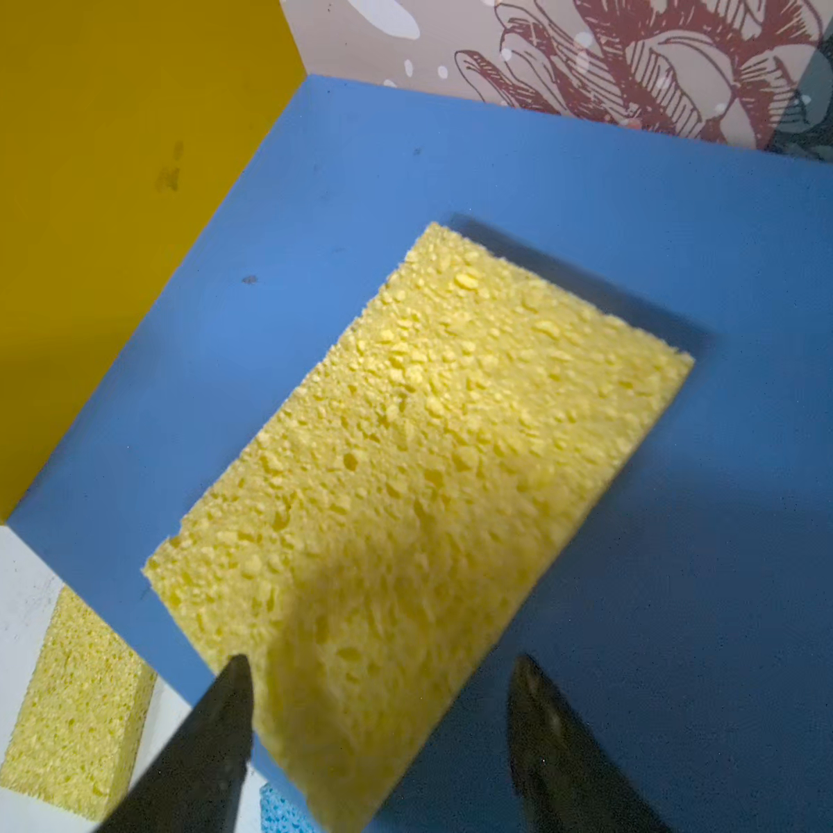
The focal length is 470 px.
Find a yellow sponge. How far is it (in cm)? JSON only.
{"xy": [423, 462], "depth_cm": 11.3}
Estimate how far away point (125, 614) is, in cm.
13.7
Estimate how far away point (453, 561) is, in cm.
10.4
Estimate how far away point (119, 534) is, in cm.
14.6
